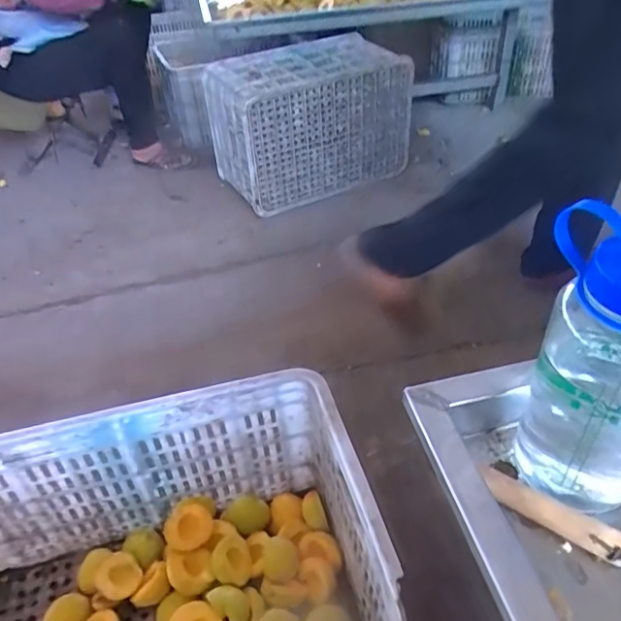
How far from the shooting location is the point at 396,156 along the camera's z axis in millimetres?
1608

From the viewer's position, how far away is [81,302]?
1.262 metres

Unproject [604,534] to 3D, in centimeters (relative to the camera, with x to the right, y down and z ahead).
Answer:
(20.7, 15.7, 38.3)

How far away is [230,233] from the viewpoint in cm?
153.3

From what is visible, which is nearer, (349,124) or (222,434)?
(222,434)

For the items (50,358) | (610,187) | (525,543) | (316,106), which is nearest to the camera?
(525,543)

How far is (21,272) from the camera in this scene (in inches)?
53.36

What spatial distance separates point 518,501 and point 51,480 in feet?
1.908

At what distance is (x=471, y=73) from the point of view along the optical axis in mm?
1908

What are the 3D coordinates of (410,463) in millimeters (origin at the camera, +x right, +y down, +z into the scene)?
(162, 247, 882)

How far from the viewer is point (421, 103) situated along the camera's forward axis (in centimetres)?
194.3

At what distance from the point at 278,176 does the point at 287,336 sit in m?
0.458

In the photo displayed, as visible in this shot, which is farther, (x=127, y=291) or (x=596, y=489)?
(x=127, y=291)

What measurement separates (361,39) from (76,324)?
1164mm

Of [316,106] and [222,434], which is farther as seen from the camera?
[316,106]

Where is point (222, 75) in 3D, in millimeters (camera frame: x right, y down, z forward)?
(-227, -607, 1408)

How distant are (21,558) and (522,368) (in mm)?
756

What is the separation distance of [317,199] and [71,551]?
107.7 centimetres

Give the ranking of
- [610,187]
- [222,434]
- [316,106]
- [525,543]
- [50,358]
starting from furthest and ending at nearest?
[316,106], [50,358], [610,187], [222,434], [525,543]

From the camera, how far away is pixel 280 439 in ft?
2.550

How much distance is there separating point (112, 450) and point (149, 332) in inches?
24.81

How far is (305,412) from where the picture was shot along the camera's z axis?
751 mm

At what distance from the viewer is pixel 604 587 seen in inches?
14.77
